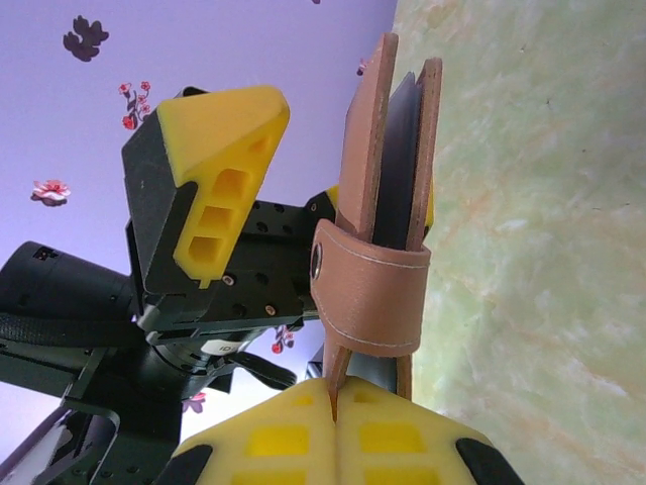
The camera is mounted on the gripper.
Input: How far away from the viewer does pixel x=39, y=150 sit in centimetres?
Output: 51.3 centimetres.
Input: How far from the camera would you say pixel x=383, y=234 is in centimetres?
Output: 8.9 centimetres.
Input: Pixel x=75, y=49 is how far from pixel x=534, y=127 in centimetres?
Output: 55.9 centimetres.
Input: Along the viewing direction, how far away is pixel x=75, y=49 in centimetres?
Output: 51.1 centimetres.
